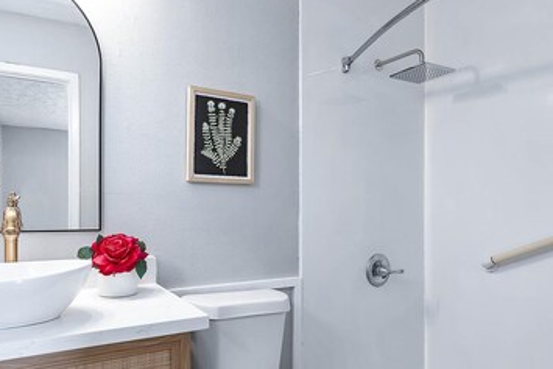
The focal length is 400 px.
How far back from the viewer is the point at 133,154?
56.2 inches

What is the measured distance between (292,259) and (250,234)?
0.25 m

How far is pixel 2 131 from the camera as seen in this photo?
1204 mm

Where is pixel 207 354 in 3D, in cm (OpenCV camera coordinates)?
(-24, 59, 131)

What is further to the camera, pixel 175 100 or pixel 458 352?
pixel 458 352

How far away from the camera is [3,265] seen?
3.44 feet

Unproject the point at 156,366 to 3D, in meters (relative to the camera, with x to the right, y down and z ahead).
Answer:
(-0.30, 0.46, 0.93)

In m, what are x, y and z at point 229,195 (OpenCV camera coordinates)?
(-0.21, 0.05, 1.66)

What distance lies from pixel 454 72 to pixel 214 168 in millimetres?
1394

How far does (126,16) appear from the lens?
145cm

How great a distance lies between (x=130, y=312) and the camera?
100cm

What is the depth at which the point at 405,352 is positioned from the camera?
218 centimetres

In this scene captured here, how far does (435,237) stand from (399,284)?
329mm

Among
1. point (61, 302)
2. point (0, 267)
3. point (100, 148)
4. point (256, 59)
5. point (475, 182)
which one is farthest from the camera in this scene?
point (475, 182)

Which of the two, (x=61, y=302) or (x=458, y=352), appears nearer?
(x=61, y=302)

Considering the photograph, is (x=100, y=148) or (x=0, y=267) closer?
(x=0, y=267)

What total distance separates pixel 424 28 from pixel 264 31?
1067 mm

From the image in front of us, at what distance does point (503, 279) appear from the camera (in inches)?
77.4

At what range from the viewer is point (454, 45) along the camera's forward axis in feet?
7.39

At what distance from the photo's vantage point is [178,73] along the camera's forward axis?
1554mm

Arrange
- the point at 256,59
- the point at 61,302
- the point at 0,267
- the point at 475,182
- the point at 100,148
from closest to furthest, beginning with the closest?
the point at 61,302 < the point at 0,267 < the point at 100,148 < the point at 256,59 < the point at 475,182

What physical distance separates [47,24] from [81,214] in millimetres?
644

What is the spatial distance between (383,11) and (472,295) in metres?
1.51
